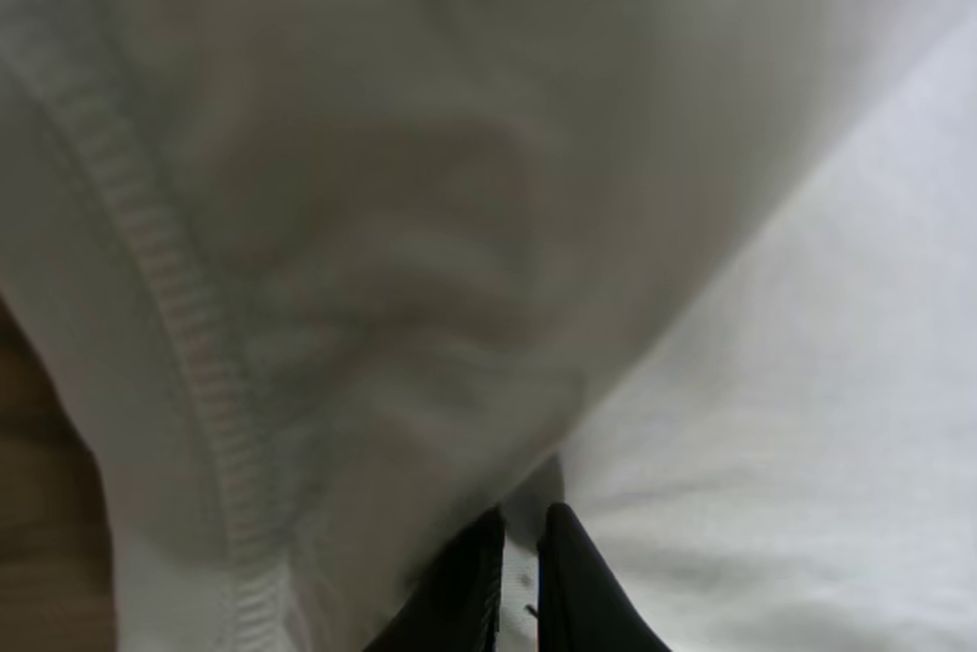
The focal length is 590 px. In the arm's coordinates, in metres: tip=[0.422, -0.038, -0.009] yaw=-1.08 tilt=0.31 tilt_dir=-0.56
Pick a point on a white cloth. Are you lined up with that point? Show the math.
White cloth: at (348, 223)
Going straight down, the gripper lands at: (497, 518)
Gap right in the image ≈ -0.021 m
Gap up in the image ≈ 0.050 m
Image right, in the arm's axes = (cos(yaw), sin(yaw)) = (cos(-1.08), sin(-1.08)) = (0.471, -0.882)
Image up, in the arm's axes = (-sin(yaw), cos(yaw)) = (0.882, 0.471)
Move = gap right · image right + gap up · image up = -0.021 · (0.471, -0.882) + 0.050 · (0.882, 0.471) = (0.034, 0.042) m
Goal = tip + move = (0.422, -0.038) + (0.034, 0.042) = (0.456, 0.004) m
Length of the move = √(0.034² + 0.042²) = 0.054 m
Lined up (within 0.02 m)? 0.054 ≥ 0.02, so no
